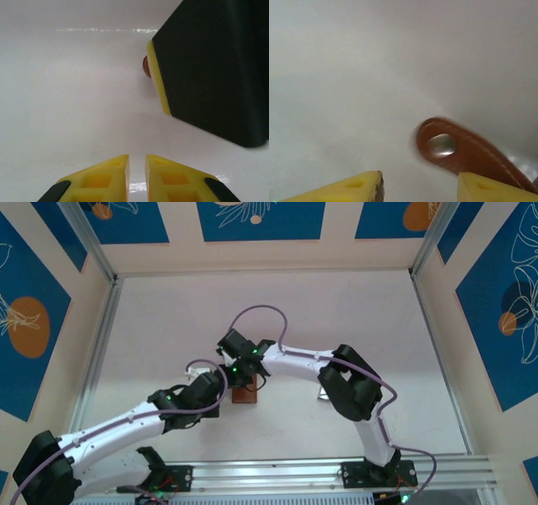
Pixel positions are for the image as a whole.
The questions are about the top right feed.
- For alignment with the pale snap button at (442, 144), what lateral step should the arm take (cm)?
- Right 0.9 cm
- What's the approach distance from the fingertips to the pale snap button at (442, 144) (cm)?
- 1.8 cm
